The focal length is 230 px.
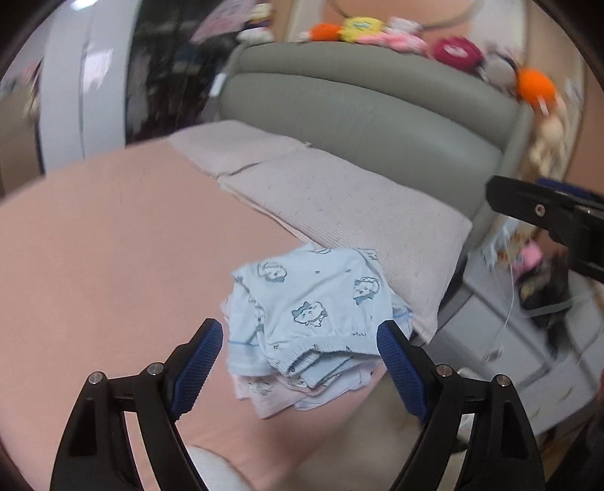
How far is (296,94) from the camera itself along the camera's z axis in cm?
83.4

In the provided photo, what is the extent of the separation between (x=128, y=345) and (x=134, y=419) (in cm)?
11.5

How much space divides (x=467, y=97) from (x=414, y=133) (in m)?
0.24

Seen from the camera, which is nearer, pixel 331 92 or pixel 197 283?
pixel 197 283

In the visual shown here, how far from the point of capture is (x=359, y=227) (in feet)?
1.75

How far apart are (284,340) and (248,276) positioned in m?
0.10

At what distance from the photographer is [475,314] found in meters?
0.51

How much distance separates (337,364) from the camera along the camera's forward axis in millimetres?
252

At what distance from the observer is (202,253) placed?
17.50 inches

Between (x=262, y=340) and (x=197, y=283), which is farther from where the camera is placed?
(x=197, y=283)

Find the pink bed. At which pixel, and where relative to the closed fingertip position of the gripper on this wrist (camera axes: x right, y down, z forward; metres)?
[113, 264], offset (-0.371, -0.024, 0.235)

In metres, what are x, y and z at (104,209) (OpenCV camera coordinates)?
(-0.541, -0.140, 0.477)

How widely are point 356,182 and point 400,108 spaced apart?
333 millimetres

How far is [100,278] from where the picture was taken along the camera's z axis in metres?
0.33

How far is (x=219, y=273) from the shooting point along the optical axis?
417 mm

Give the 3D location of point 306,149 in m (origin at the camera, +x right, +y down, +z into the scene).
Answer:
(0.034, -0.420, 0.823)

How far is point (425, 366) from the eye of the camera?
0.255 feet

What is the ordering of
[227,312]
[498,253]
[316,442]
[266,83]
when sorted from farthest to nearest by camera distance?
[266,83]
[498,253]
[227,312]
[316,442]

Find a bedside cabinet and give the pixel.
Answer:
[529,340]
